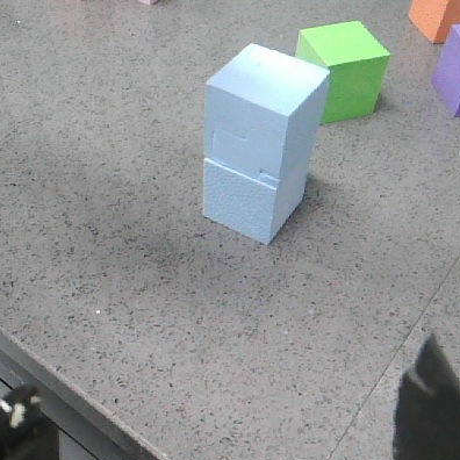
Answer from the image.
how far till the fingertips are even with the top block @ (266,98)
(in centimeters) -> 27.2 centimeters
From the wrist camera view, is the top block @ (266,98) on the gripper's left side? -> No
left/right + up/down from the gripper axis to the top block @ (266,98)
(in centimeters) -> Right 3.0 centimeters, up 4.3 centimeters
